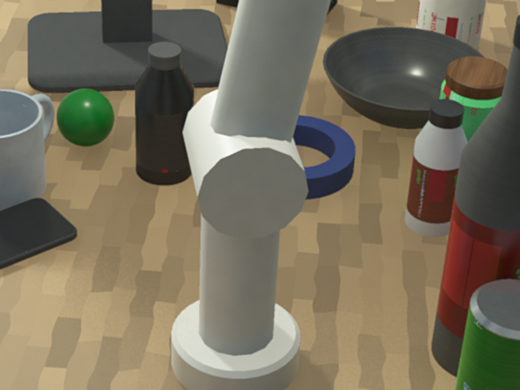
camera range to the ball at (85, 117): 126 cm
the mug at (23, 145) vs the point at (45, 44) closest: The mug at (23, 145)
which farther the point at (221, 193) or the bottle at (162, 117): The bottle at (162, 117)
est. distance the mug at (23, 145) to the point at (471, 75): 41 cm
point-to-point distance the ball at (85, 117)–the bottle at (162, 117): 10 cm
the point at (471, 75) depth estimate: 117 cm
